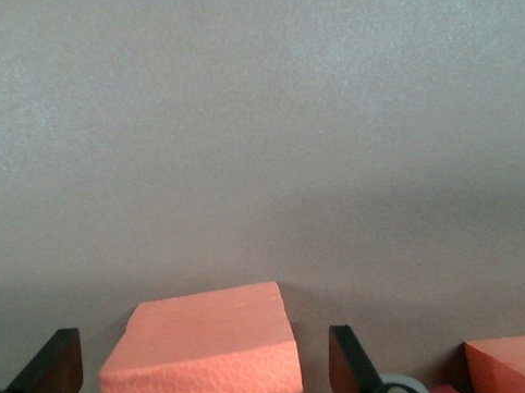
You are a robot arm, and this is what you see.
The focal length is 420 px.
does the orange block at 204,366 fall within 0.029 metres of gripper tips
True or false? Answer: false
